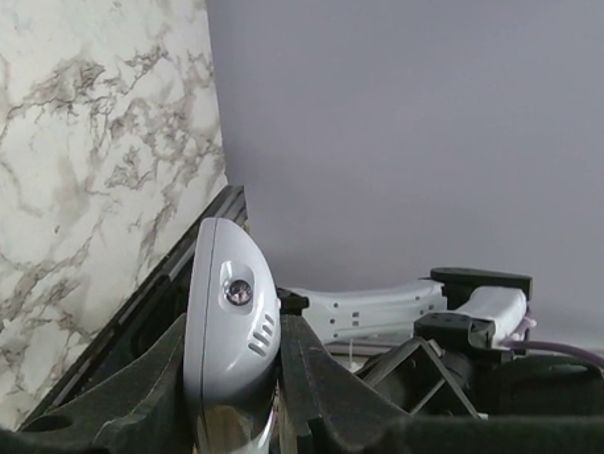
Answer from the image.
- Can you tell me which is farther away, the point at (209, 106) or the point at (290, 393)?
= point at (209, 106)
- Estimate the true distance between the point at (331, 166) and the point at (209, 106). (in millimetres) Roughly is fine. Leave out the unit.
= 205
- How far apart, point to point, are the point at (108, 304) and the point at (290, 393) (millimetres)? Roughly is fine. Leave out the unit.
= 407
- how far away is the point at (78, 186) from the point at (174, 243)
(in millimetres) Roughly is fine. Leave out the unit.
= 200
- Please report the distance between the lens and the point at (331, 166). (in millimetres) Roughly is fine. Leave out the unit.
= 795
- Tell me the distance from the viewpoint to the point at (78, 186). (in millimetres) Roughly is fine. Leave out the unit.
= 408
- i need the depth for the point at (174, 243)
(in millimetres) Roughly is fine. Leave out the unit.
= 599
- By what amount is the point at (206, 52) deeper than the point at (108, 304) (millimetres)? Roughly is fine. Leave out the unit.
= 248
